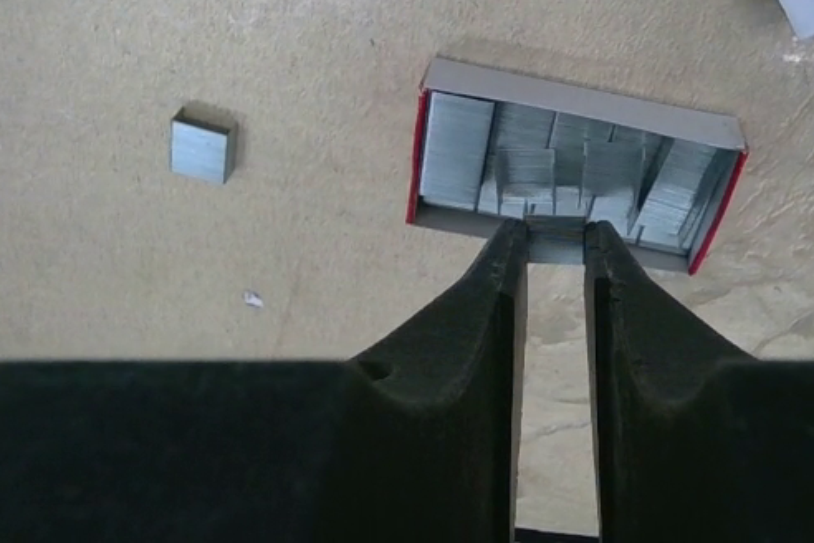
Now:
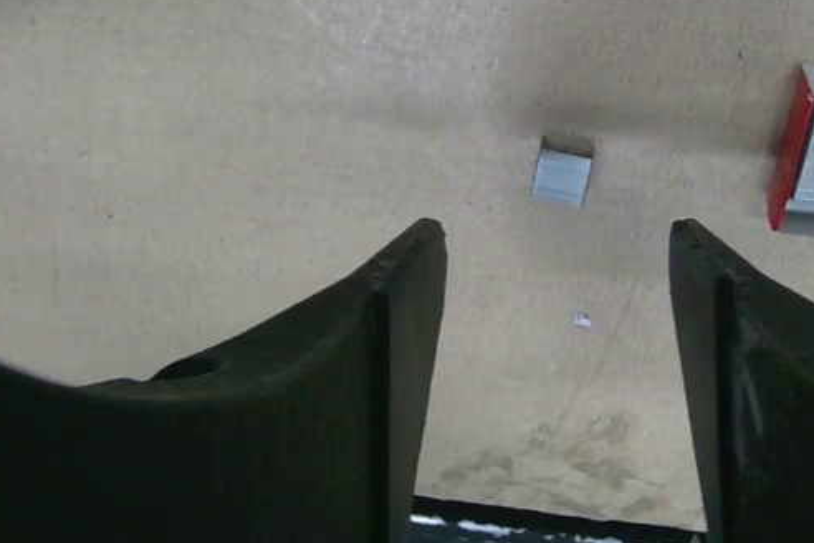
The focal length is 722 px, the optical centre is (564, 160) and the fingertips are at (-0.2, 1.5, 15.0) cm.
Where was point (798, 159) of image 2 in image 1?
[418, 154]
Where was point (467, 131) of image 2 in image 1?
[100, 94]
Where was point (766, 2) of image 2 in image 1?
out of view
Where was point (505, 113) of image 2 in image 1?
[138, 79]
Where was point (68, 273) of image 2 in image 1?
out of view
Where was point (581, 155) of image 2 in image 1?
[213, 130]
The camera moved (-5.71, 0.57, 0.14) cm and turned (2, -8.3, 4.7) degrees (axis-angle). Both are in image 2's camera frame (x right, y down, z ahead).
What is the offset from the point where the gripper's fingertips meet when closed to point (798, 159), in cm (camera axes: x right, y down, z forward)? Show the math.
Same point in image 1: (418, 154)
Lens distortion: small
Without the rotation = (418, 154) rotated by (-2, 8.3, -4.7) degrees = (525, 187)
Shift in x = 525 - 798 = -273 px
Pixels from centre = 525 - 564 = -39 px
Depth = (focal length * move right - pixels from centre * move ahead) / shift = (722 * (-5.71) - (-39) * 0.14) / (-273) = (-4122.62 - (-5.46)) / (-273) = -4117.16 / (-273) = 15.1 cm
Right of the camera = (x - centre x) * depth / focal length = (798 - 564) * 15.1 / 722 = 4.9 cm
Down from the camera = (y - centre y) * depth / focal length = (159 - 160) * 15.1 / 722 = 0.0 cm
From the fingertips = (right, down, depth) - fingertips = (4.9, 0.0, 15.1) - (-0.2, 1.5, 15.0) = (5.1, -1.5, 0.1) cm
Is that point where the fingertips would close? no
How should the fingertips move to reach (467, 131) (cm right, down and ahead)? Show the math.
Same point in image 1: (100, 94)
Lens distortion: small
Without the rotation = (100, 94) rotated by (-2, 8.3, -4.7) degrees = (234, 155)
Shift in x = 234 - 467 = -233 px
Pixels from centre = 234 - 564 = -330 px
Depth = (focal length * move right - pixels from centre * move ahead) / shift = (722 * (-5.71) - (-330) * 0.14) / (-233) = (-4122.62 - (-46.2)) / (-233) = -4076.42 / (-233) = 17.5 cm
Right of the camera = (x - centre x) * depth / focal length = (467 - 564) * 17.5 / 722 = -2.4 cm
Down from the camera = (y - centre y) * depth / focal length = (131 - 160) * 17.5 / 722 = -0.7 cm
From the fingertips = (right, down, depth) - fingertips = (-2.4, -0.7, 17.5) - (-0.2, 1.5, 15.0) = (-2.2, -2.2, 2.5) cm
Is that point where the fingertips would close? no
